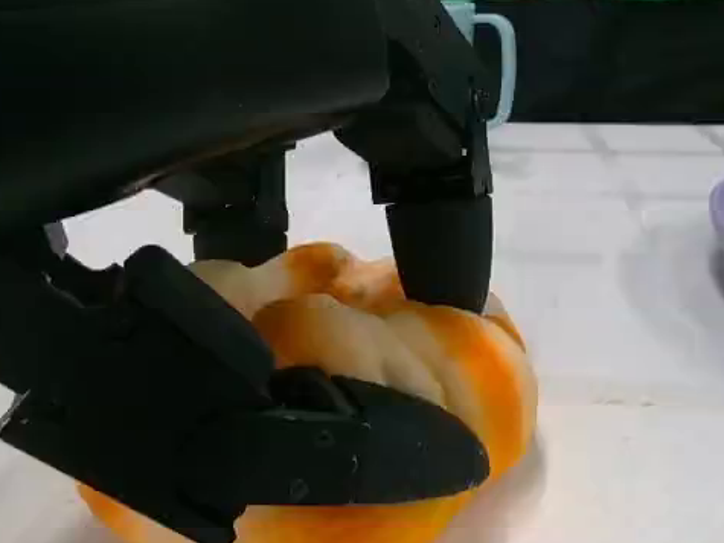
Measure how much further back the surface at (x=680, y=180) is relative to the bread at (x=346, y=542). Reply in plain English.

I'd say 238 mm.

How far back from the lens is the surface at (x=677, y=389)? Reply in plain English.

178 mm, roughly.

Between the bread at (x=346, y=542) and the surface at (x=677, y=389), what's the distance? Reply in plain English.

roughly 121 mm

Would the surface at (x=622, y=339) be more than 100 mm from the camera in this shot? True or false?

true

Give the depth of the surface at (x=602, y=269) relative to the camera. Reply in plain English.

Maybe 254 mm.

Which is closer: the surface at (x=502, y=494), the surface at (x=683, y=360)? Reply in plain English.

It looks like the surface at (x=502, y=494) is nearer.

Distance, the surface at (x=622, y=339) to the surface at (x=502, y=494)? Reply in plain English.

Estimated: 87 mm.

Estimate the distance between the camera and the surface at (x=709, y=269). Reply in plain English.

It's roughly 248 mm from the lens.

